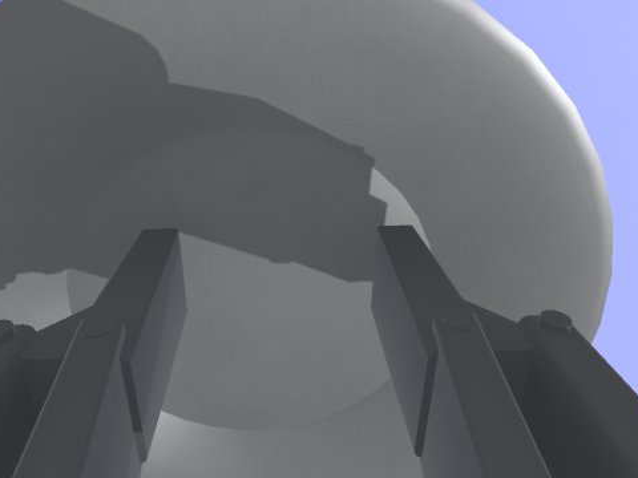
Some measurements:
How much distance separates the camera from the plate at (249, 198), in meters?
0.121 meters or so.

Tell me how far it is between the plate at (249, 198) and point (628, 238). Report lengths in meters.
Somewhere around 0.101 meters.

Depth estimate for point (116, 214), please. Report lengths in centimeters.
Close to 12.0 centimeters.

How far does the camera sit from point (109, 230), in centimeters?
Its depth is about 12.2 centimeters.

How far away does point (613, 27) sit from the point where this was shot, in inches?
4.5 inches or so.

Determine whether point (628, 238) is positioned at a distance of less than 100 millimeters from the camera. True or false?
false

